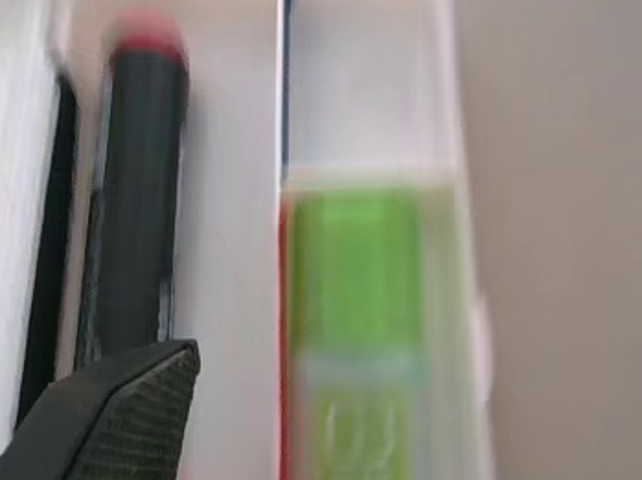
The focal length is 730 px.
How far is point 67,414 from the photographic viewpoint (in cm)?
7.3

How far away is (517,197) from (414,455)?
59mm

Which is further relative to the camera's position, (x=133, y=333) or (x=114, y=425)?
(x=133, y=333)

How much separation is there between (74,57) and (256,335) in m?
0.084

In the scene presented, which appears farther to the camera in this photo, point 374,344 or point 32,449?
point 374,344

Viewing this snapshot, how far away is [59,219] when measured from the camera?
16.6cm

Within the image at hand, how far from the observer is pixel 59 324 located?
15.6cm

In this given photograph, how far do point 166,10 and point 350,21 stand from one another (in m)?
0.045

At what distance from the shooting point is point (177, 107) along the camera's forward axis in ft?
0.559

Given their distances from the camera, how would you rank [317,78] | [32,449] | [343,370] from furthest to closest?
[317,78] → [343,370] → [32,449]

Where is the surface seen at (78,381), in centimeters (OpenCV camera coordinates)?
(-2.6, 1.5, 8.0)

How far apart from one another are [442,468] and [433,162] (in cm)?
6.5

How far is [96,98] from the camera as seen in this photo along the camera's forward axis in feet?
0.582

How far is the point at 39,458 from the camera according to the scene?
2.63 inches

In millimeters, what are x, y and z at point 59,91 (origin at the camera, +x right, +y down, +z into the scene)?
(-60, -34, 178)

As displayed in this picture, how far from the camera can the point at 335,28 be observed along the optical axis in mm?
176

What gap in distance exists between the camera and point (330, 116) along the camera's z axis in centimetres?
16.7

